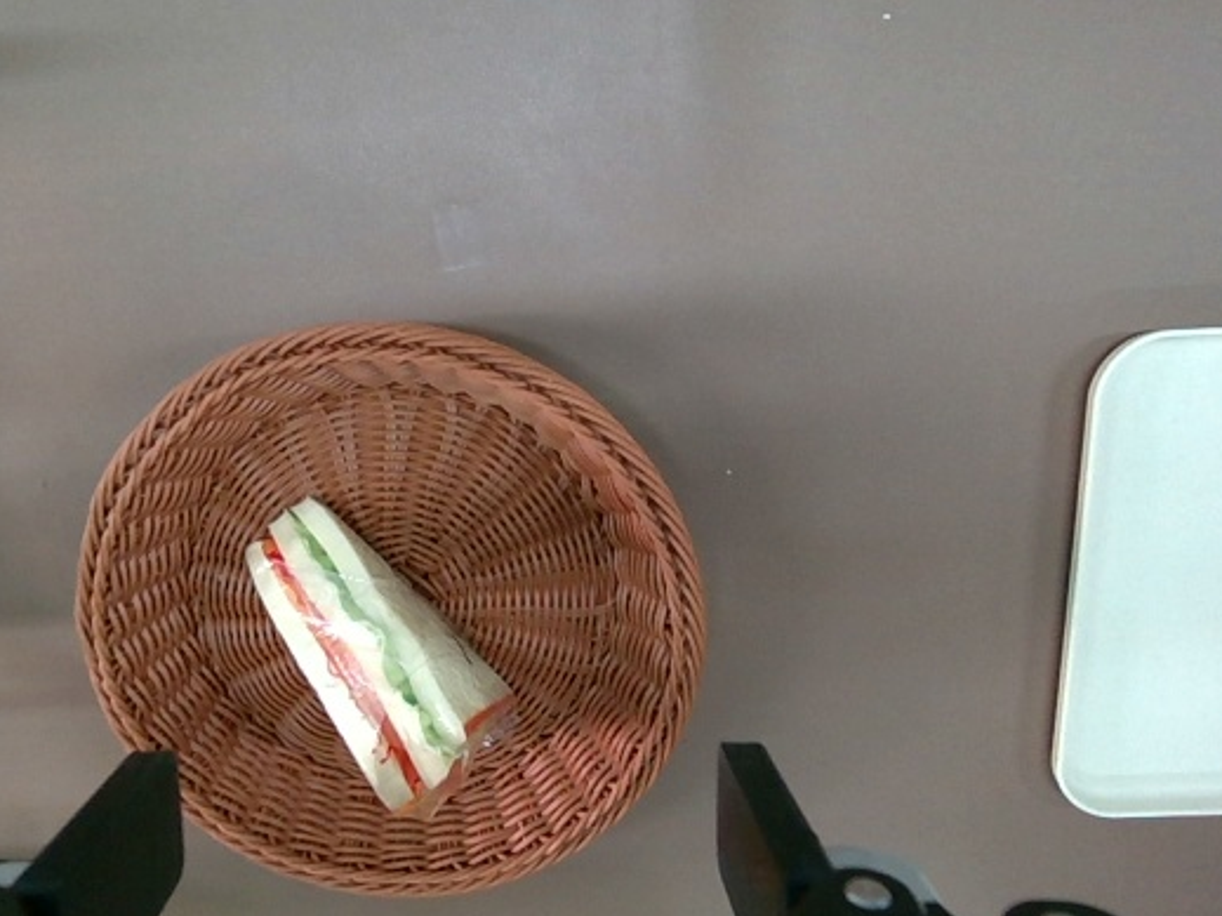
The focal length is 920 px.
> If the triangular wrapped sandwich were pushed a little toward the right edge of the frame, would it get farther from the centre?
no
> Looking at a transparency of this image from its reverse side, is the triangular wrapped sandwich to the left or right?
right
